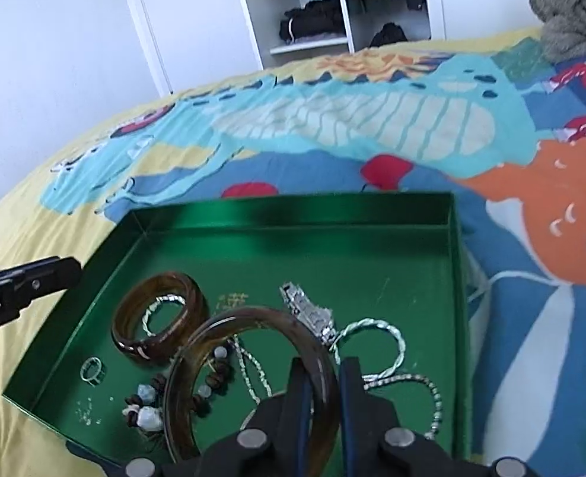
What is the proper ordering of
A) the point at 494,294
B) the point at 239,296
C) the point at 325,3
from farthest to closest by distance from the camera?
1. the point at 325,3
2. the point at 239,296
3. the point at 494,294

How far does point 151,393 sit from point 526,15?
1438mm

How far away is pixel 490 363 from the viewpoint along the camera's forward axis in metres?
0.152

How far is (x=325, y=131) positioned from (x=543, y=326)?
0.333m

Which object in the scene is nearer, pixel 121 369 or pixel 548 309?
pixel 548 309

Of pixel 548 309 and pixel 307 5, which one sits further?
pixel 307 5

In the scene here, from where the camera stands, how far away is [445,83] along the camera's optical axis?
1.687ft

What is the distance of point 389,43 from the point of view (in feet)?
4.468

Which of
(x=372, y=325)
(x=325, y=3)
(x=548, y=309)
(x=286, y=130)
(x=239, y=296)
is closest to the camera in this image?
(x=548, y=309)

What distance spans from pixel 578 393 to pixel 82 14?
2582 mm

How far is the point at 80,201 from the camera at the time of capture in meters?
0.497

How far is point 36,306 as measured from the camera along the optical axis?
0.318 metres

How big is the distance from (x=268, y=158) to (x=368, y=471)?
14.55 inches

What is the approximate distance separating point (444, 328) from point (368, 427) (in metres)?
0.129

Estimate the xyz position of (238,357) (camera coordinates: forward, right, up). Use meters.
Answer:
(0.213, -0.034, -0.072)

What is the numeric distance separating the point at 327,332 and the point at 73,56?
7.594 ft

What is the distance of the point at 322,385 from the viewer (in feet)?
0.347

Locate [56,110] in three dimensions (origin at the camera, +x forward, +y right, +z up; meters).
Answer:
(1.665, -1.359, 0.750)

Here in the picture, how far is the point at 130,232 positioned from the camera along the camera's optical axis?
339 mm

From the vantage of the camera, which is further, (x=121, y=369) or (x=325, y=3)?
(x=325, y=3)

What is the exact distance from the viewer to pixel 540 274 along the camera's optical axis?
0.574 ft

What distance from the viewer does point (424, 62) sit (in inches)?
25.80

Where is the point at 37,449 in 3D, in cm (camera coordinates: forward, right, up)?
(18.5, -19.5, -14.7)
